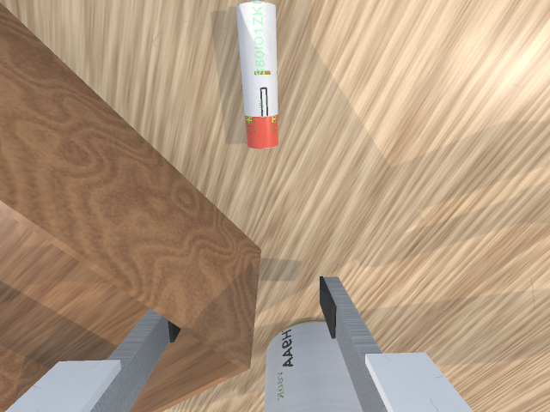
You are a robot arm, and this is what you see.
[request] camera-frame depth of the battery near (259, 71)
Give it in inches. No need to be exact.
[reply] 4
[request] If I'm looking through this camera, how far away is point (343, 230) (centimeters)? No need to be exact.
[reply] 14
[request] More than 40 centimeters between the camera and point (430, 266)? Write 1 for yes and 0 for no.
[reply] 0
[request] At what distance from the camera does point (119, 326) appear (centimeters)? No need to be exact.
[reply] 18
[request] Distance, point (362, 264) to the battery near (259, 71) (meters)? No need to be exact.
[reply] 0.12
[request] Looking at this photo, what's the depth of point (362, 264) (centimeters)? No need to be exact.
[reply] 15
